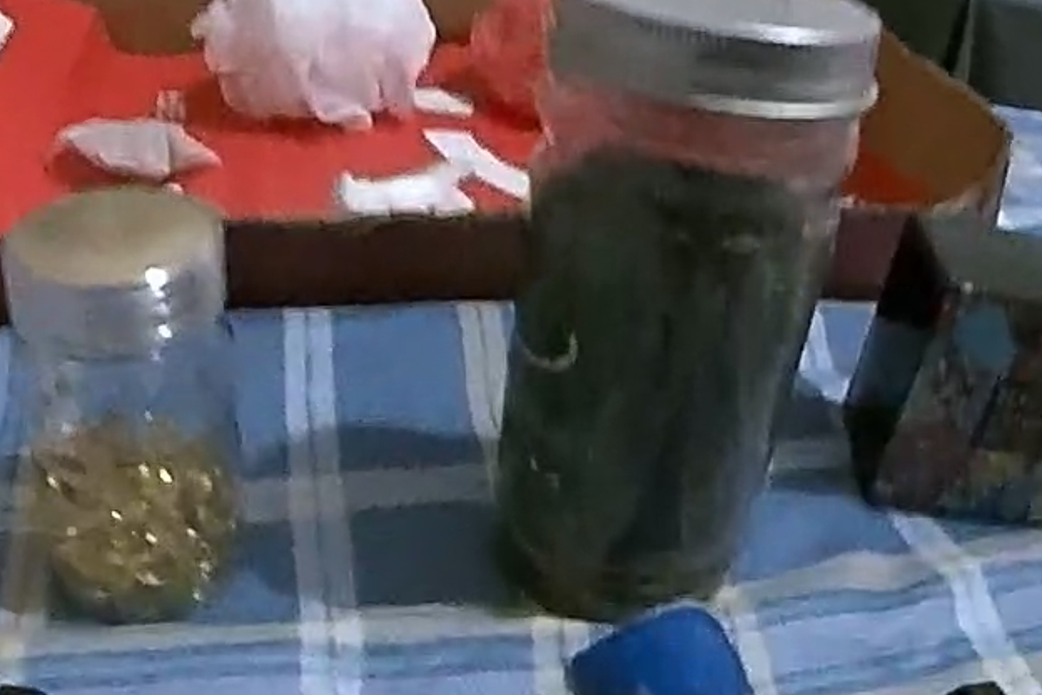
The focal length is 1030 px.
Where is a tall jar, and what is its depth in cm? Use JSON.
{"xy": [702, 104], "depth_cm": 14.6}
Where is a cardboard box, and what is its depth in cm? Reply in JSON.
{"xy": [1007, 368], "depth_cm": 22.5}
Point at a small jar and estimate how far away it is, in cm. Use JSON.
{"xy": [117, 278], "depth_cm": 15.8}
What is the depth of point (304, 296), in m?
0.28
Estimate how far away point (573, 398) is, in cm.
18.6
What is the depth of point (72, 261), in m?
0.16
